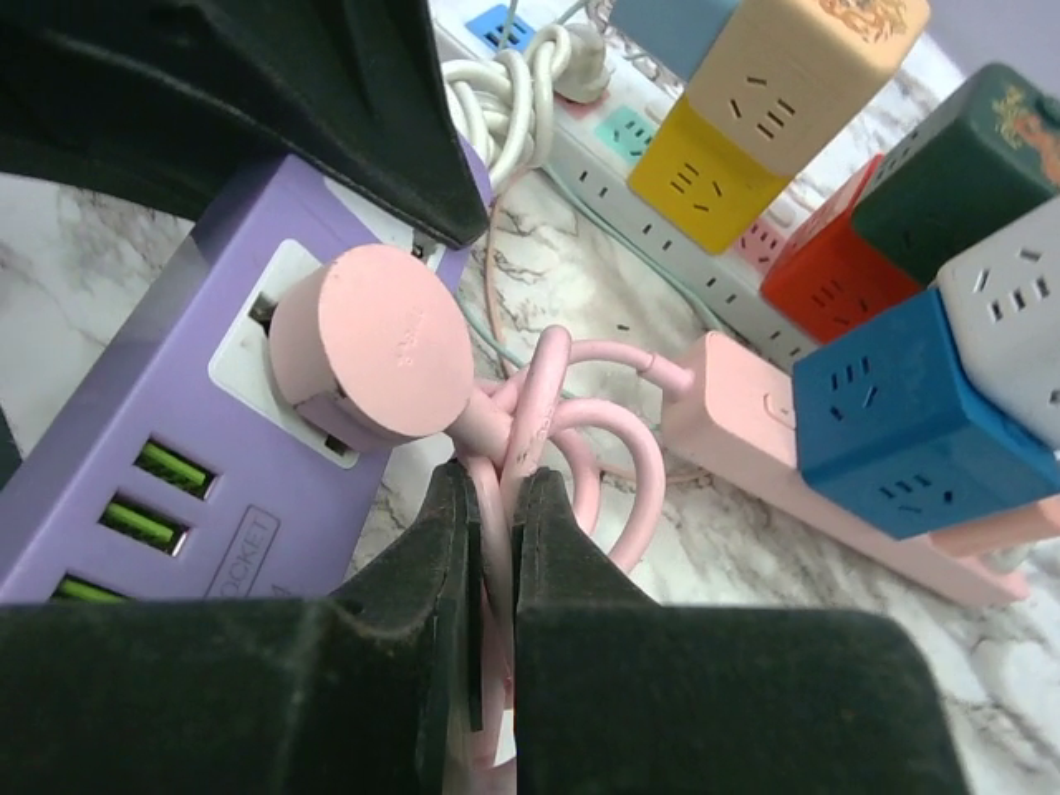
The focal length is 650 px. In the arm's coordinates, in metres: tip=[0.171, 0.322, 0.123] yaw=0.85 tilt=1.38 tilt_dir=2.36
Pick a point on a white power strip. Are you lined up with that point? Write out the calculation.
White power strip: pixel (590, 166)
Where the gripper would land if lowered straight down: (508, 486)
Offset right in the image ≈ 0.061 m
Offset up in the image ≈ 0.204 m
Image right, in the arm's axes = (cos(yaw), sin(yaw)) = (cos(0.85), sin(0.85)) = (0.660, 0.751)
Image up, in the arm's axes = (-sin(yaw), cos(yaw)) = (-0.751, 0.660)
Move = offset right × image right + offset up × image up = 0.061 × (0.660, 0.751) + 0.204 × (-0.751, 0.660) = (-0.113, 0.180) m
Goal = tip + move = (0.171, 0.322) + (-0.113, 0.180) = (0.058, 0.502) m
Length of the move = √((-0.113)² + 0.180²) = 0.213 m
Lined up (within 0.02 m)? 0.213 ≥ 0.02, so no
